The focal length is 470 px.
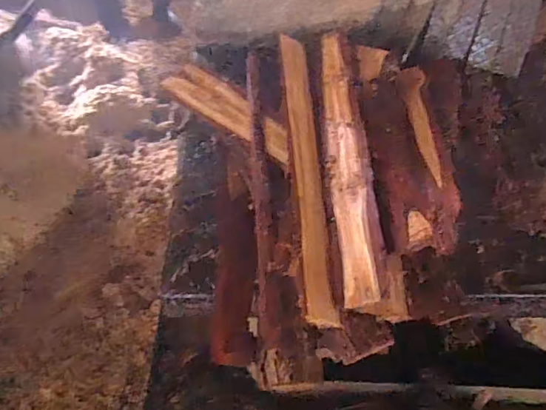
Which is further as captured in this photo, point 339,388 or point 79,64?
point 79,64

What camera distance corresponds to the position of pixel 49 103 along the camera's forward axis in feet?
6.768

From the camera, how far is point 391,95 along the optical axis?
29.85 inches

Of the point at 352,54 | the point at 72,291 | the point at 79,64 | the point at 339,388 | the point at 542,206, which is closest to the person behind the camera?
the point at 542,206

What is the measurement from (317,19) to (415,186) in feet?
1.386

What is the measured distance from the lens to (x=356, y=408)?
125.7 cm

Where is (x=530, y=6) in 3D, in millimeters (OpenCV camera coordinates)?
(437, -337, 799)

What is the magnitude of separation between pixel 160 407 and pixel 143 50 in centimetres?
169.7

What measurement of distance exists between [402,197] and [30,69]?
2.129 metres

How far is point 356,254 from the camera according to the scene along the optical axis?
0.544 meters

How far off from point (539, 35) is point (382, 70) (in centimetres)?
28.6

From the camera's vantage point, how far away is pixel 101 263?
1.624 m

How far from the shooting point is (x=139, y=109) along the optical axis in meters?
1.972

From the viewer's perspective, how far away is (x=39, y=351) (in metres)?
1.419

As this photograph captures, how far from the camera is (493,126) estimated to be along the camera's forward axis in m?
0.807

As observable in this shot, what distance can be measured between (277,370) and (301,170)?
10.01 inches

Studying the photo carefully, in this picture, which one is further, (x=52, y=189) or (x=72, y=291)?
(x=52, y=189)

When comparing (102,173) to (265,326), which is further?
(102,173)

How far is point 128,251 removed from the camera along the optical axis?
1.592m

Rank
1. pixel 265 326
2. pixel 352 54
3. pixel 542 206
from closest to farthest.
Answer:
1. pixel 265 326
2. pixel 542 206
3. pixel 352 54

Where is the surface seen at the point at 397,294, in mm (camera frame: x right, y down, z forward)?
(144, 104, 546)

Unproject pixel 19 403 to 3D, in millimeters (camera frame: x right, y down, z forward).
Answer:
(-708, 555, 1316)

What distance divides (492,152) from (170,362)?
39.37 inches
